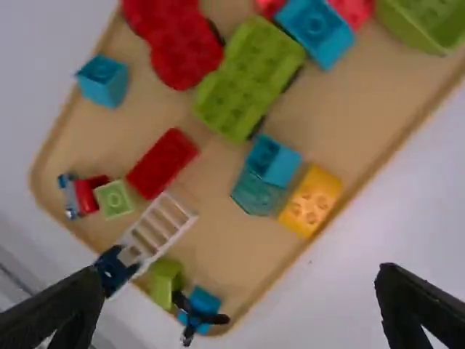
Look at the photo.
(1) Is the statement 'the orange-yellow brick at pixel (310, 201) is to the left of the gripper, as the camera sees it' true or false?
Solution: False
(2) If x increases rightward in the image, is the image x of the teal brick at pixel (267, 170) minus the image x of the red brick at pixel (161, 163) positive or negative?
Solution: Positive
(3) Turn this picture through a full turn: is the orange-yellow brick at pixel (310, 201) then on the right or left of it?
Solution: Right
